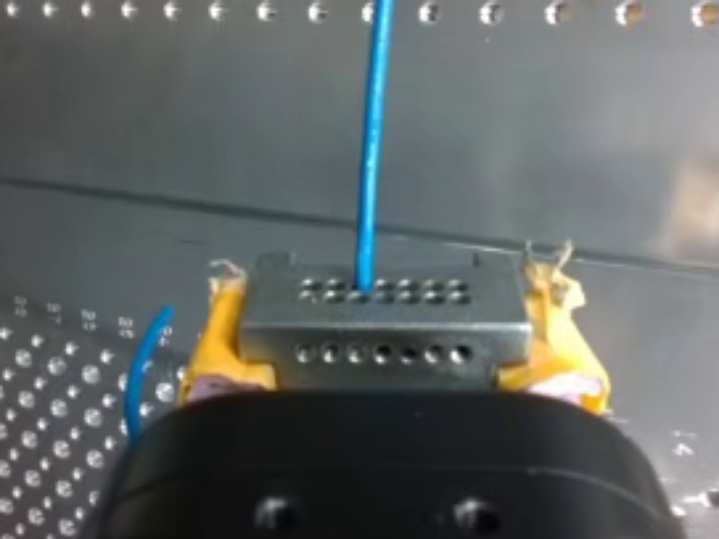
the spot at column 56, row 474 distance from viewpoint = 37 cm
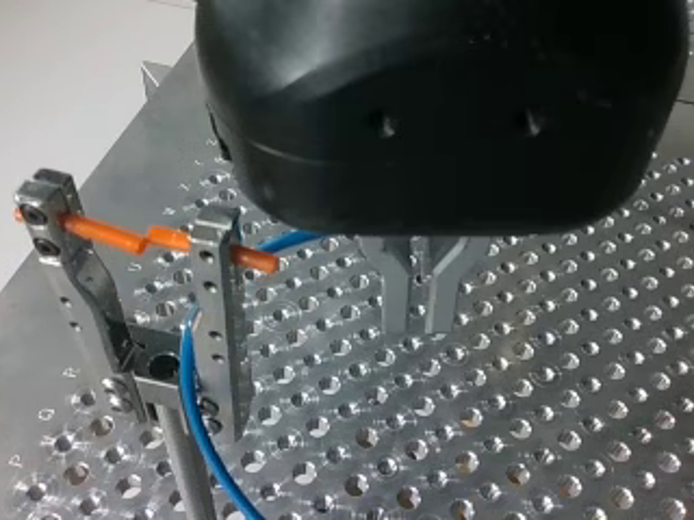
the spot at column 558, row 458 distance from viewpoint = 26 cm
